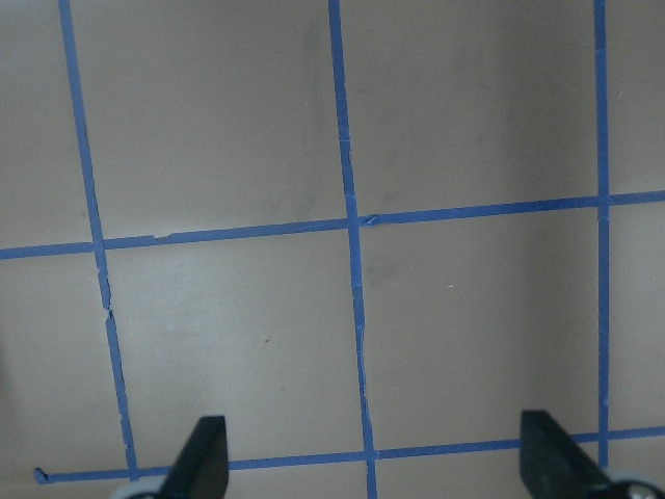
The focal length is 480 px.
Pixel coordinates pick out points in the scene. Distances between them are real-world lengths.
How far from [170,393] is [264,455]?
11.3cm

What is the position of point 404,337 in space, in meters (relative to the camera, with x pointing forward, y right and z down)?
(0.472, 0.069, 0.084)

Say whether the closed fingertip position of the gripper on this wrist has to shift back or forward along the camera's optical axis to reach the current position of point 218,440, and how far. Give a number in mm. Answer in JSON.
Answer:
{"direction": "back", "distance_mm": 25}

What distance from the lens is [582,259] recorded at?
1.513 feet

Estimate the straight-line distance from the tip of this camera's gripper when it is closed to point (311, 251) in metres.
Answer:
0.31

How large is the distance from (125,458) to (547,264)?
18.14 inches

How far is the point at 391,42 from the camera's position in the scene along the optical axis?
43.6 centimetres

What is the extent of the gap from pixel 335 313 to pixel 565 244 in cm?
23.0

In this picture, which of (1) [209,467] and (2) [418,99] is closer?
(1) [209,467]

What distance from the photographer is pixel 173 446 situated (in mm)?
485

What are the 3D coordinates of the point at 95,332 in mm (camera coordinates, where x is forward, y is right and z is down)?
(471, -234, 79)

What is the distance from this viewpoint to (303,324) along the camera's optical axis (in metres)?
0.47

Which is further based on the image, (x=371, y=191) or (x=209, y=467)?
(x=371, y=191)

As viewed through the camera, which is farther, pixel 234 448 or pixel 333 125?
pixel 234 448

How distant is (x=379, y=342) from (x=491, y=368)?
114 mm

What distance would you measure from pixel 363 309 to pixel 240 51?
26.6 centimetres

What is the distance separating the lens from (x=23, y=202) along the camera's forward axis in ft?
1.50

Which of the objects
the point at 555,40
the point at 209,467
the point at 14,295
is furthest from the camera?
the point at 14,295

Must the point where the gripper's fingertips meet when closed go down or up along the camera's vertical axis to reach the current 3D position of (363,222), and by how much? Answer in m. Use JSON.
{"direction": "up", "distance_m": 0.085}

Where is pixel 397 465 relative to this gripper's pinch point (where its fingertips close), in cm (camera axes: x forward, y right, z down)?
(33.0, 5.2, 16.0)

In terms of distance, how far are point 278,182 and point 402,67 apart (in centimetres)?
15.5

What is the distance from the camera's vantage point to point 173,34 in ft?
1.43

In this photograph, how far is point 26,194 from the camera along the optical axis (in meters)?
0.46

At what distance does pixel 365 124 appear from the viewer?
44.6 centimetres

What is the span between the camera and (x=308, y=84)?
0.44 meters

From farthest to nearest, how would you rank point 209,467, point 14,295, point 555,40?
point 14,295 > point 555,40 > point 209,467

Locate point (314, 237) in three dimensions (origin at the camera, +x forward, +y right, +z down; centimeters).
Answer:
(46.0, -1.9, -1.3)
